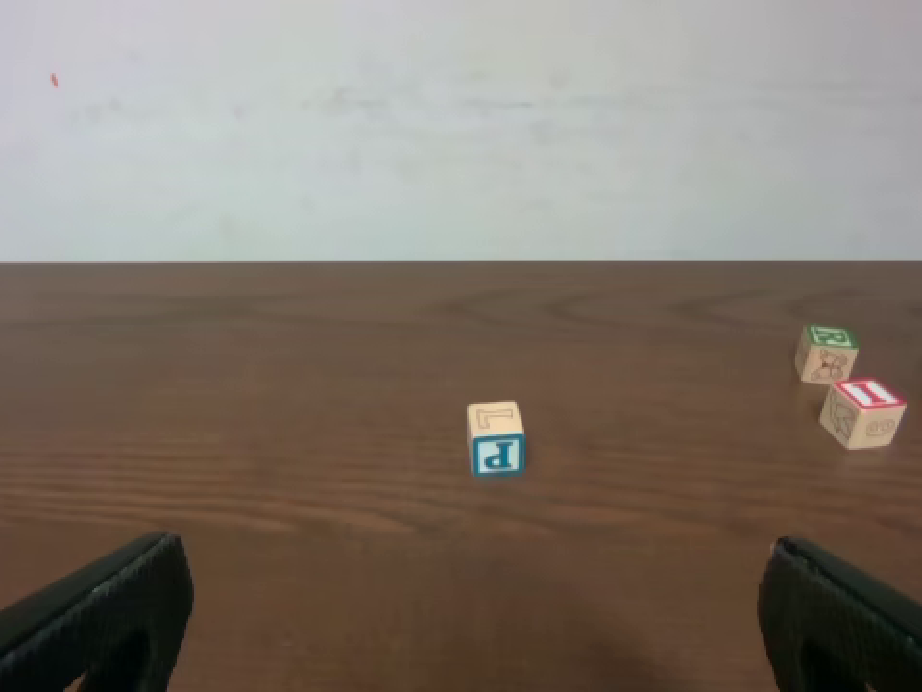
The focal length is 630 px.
(1) How far do I need to slide sideways to line up with the blue-lettered block?
Solution: 15 millimetres right.
